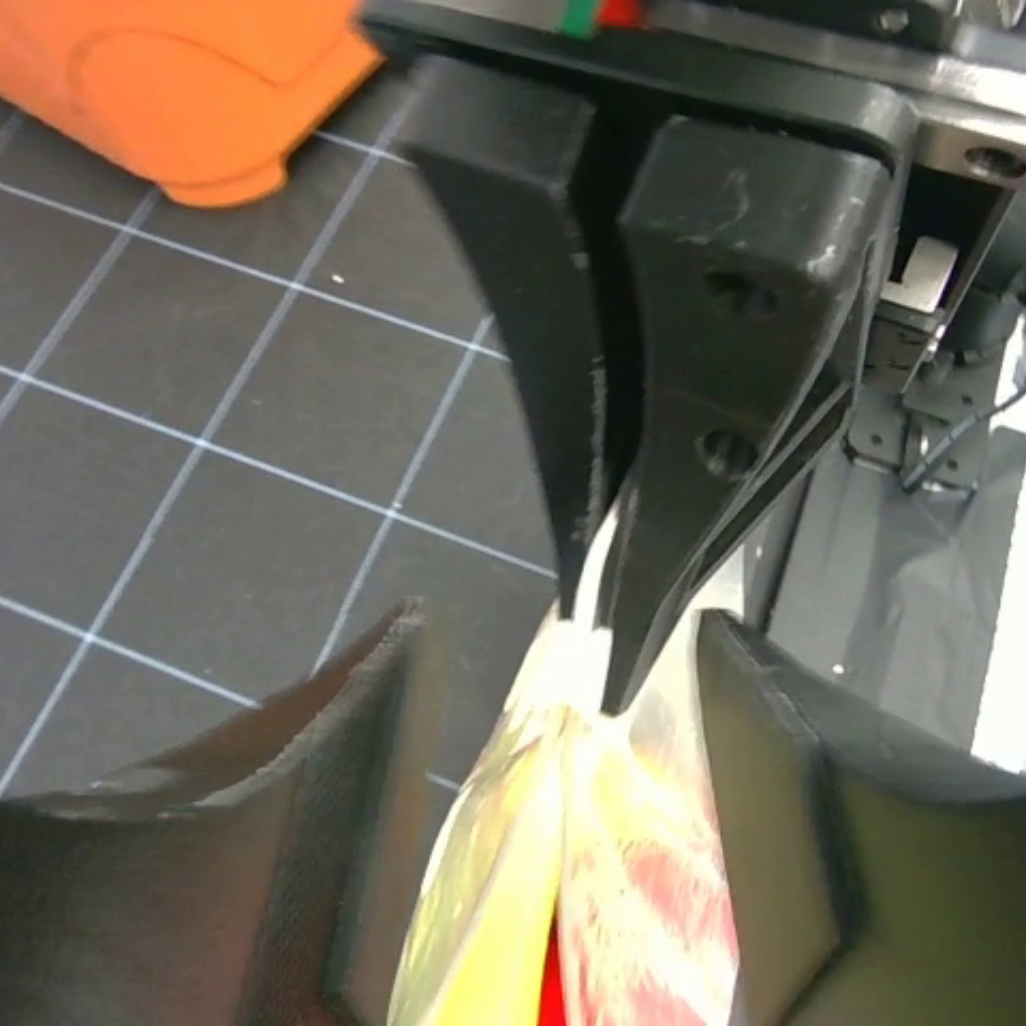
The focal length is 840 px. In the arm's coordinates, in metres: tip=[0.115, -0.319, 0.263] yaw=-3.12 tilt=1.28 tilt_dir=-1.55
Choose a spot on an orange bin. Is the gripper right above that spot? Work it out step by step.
Orange bin: pixel (195, 95)
Where the gripper would land: (566, 620)
Gap right in the picture ≈ -0.181 m
Gap up in the picture ≈ 0.305 m
Picture right, in the arm's axes = (cos(yaw), sin(yaw)) = (cos(-3.12), sin(-3.12)) = (-1.000, -0.022)
Picture up, in the arm's axes = (-sin(yaw), cos(yaw)) = (0.022, -1.000)
Move = gap right × picture right + gap up × picture up = -0.181 × (-1.000, -0.022) + 0.305 × (0.022, -1.000) = (0.188, -0.301) m
New position = tip + move = (0.115, -0.319) + (0.188, -0.301) = (0.303, -0.620) m
Length of the move = √(0.188² + (-0.301)²) = 0.355 m
Lined up (within 0.02 m)? 0.355 ≥ 0.02, so no
